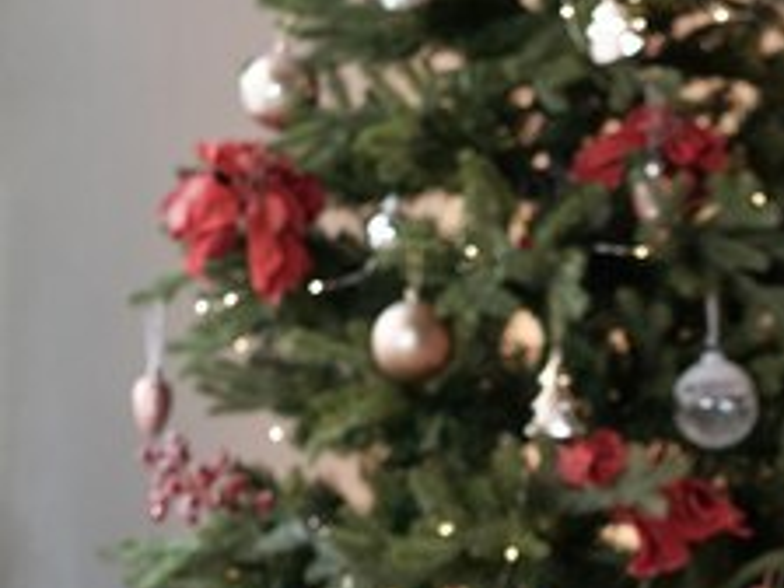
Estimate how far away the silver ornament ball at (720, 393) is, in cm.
353.1
